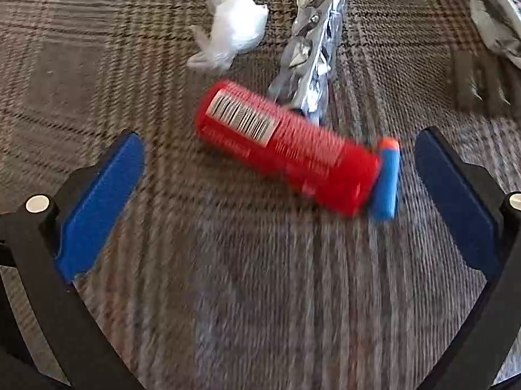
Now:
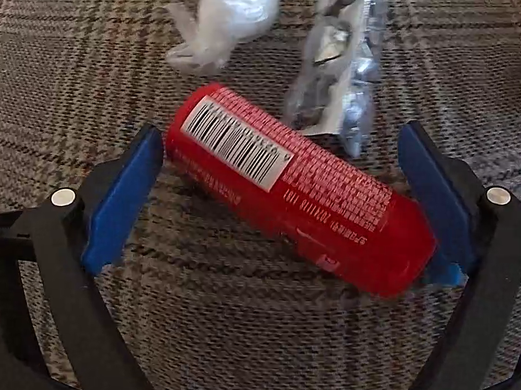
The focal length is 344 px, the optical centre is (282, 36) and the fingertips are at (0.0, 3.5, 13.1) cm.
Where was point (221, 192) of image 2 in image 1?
[236, 149]
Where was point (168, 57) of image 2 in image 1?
[188, 62]
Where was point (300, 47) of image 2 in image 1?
[279, 58]
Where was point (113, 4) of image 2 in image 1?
[141, 25]
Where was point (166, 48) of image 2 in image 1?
[185, 56]
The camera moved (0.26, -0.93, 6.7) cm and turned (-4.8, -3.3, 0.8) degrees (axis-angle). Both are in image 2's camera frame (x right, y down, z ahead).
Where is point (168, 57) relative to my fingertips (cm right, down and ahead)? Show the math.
Same point in image 1: (188, 62)
Lens distortion: small
With the camera's turn undone = (188, 62) rotated by (4.8, 3.3, -0.8) degrees = (209, 34)
Parallax in x = 209 - 168 = 41 px
Pixels from centre = 209 - 282 = -73 px
Depth = (focal length * move right - pixels from centre * move ahead) / parallax = (344 * 0.26 - (-73) * 6.7) / 41 = (89.44 - (-489.1)) / 41 = 578.54 / 41 = 14.1 cm
Right of the camera ~ -4.9 cm
Down from the camera ~ 0.9 cm
From the fingertips = (right, down, depth) - fingertips = (-4.9, 0.9, 14.1) - (0.0, 3.5, 13.1) = (-4.9, -2.6, 1.0) cm
Would closing now pinch that exact spot? no
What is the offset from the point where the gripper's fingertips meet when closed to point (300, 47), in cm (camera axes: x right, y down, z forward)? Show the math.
Same point in image 1: (279, 58)
Lens distortion: small
With the camera's turn undone = (279, 58) rotated by (4.8, 3.3, -0.8) degrees = (299, 29)
Parallax in y = 29 - 47 = -18 px
Pixels from centre = 29 - 36 = -7 px
Depth = (focal length * move down - pixels from centre * move ahead) / parallax = (344 * (-0.93) - (-7) * 6.7) / (-18) = (-319.92 - (-46.9)) / (-18) = -273.02 / (-18) = 15.2 cm
Right of the camera = (x - centre x) * depth / focal length = (300 - 282) * 15.2 / 344 = 0.8 cm
Down from the camera = (y - centre y) * depth / focal length = (47 - 36) * 15.2 / 344 = 0.5 cm
From the fingertips = (right, down, depth) - fingertips = (0.8, 0.5, 15.2) - (0.0, 3.5, 13.1) = (0.8, -3.0, 2.1) cm
Would closing now pinch that exact spot? no
